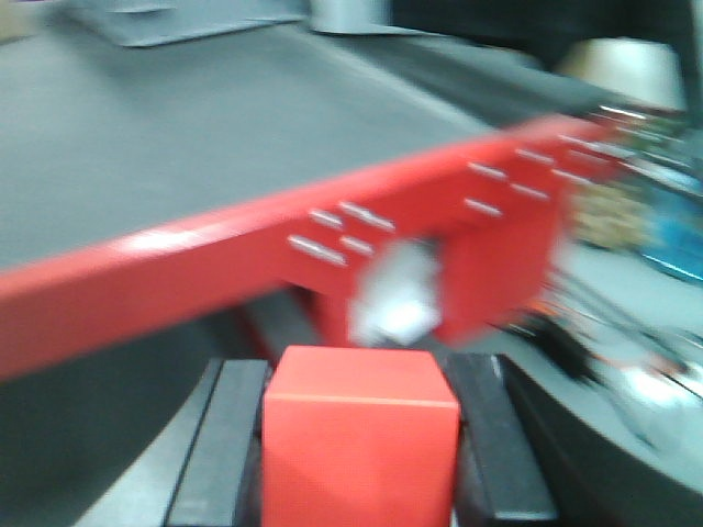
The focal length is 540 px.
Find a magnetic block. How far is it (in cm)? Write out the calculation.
Location: (361, 434)
Opposite edges: (263, 436), (458, 436)
Size in pixels = 458 - 263 = 195 px
True size: about 3.3 cm
Distance = focal length * true size / size in pixels = 540 * 3.3 / 195 = 9.1 cm
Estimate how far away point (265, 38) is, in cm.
126.4
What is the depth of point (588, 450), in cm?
7.6
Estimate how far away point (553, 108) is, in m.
0.872
